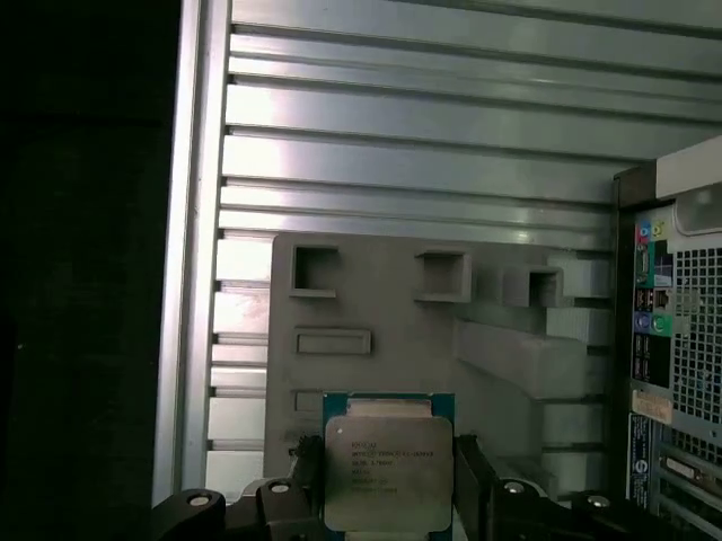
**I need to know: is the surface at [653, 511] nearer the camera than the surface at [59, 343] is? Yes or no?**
Yes

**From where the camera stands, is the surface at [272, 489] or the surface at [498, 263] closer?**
surface at [272, 489]

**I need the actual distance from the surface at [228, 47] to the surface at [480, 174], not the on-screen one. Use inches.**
8.6

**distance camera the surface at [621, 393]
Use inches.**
13.8

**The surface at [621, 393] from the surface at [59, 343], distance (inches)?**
47.5

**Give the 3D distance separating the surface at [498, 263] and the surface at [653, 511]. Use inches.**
9.1

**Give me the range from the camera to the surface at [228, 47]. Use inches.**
13.4

